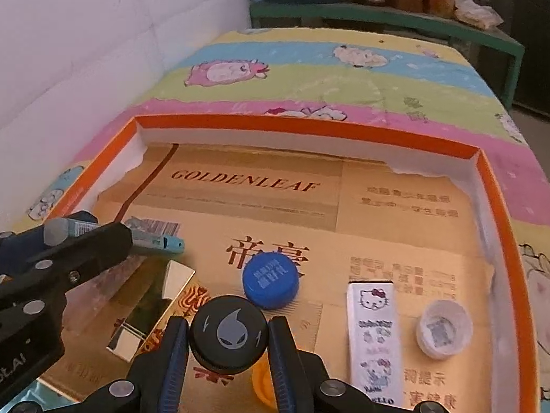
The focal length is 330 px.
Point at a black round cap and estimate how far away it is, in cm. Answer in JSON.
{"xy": [229, 333], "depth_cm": 11.5}
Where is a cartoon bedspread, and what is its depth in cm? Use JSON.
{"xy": [390, 81], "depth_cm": 34.4}
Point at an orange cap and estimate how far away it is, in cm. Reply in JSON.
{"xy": [261, 377], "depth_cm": 14.2}
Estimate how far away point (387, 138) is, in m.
0.22
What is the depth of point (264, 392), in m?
0.14
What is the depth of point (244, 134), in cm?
25.9
